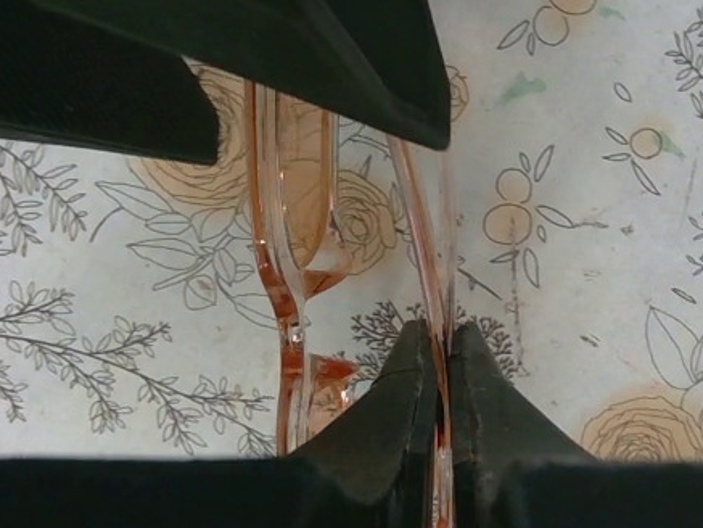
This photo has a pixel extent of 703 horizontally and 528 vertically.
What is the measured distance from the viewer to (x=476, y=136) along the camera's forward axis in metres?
0.176

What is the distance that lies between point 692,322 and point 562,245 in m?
0.043

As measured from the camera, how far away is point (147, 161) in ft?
0.604

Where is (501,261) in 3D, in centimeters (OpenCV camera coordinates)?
(4.0, -0.1, 18.1)

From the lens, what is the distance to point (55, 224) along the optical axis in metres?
0.189

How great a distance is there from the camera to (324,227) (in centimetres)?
18.4

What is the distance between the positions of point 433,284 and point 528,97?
2.13 inches

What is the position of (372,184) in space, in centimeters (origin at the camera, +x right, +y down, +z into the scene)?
(0.6, -2.1, 18.1)

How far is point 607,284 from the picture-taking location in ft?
0.589

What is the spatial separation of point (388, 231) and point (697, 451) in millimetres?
107

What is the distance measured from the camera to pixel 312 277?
0.611 ft

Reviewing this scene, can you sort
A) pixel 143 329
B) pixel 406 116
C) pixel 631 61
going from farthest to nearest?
1. pixel 143 329
2. pixel 631 61
3. pixel 406 116

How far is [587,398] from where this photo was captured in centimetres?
18.5

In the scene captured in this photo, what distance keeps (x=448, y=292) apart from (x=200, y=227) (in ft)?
0.219

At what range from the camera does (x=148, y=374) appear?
0.634 feet

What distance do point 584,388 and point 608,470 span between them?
163 mm

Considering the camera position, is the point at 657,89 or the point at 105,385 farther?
the point at 105,385

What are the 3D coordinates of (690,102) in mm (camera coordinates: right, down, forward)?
(88, -42, 170)

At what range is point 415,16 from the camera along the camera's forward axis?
110mm

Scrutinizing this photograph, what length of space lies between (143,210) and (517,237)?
96 millimetres

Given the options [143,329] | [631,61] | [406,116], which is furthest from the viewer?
[143,329]

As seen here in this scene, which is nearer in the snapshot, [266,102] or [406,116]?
[406,116]

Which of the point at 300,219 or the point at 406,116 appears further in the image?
the point at 300,219
